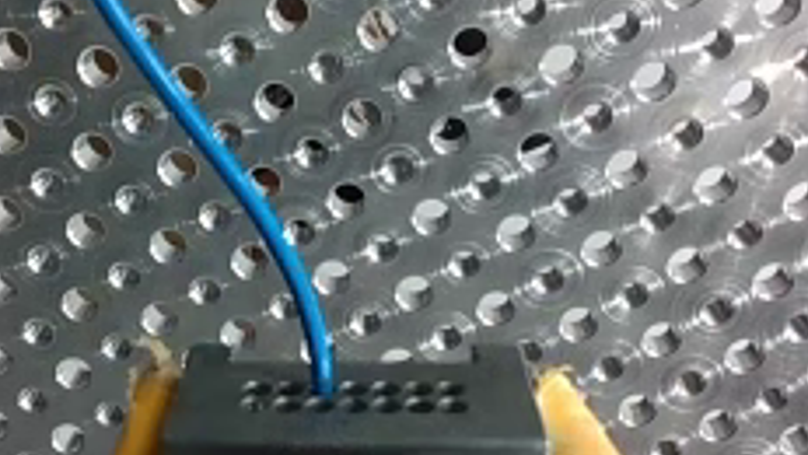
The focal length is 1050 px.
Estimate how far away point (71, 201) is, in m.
0.249
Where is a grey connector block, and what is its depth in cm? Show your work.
Pixel: (421, 446)
Opposite edges: (166, 432), (543, 432)
Size in pixels = 543 - 166 = 377 px
True size ~ 4.0 cm
Distance = focal length * true size / size in pixels = 1050 * 4.0 / 377 = 11.1 cm
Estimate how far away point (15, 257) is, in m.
0.256
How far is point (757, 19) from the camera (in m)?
0.221
